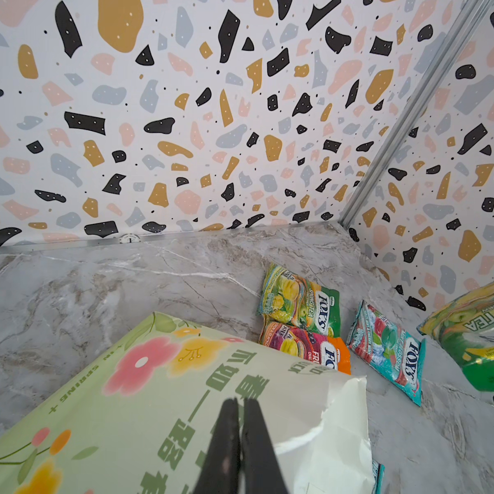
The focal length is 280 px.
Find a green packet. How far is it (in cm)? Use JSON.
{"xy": [297, 302], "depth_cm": 51.2}
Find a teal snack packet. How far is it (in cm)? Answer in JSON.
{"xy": [380, 342], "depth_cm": 50.7}
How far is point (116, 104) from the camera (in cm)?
40.2
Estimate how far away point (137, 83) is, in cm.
39.6
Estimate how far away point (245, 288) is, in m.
0.543
